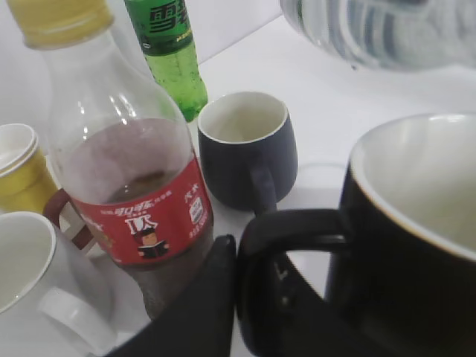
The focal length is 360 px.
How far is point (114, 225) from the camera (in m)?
0.159
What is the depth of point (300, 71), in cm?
50.0
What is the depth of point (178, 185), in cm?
16.2
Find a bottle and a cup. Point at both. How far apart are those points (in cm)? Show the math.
Bottle: pixel (124, 161), depth ≈ 14.8 cm
Cup: pixel (248, 152), depth ≈ 28.6 cm
Offset across the image ≈ 5.5 cm
Depth offset = 28.6 − 14.8 = 13.8 cm
Distance = √(offset across the image² + depth offset²) = √(5.5² + 13.8²) = 14.9 cm
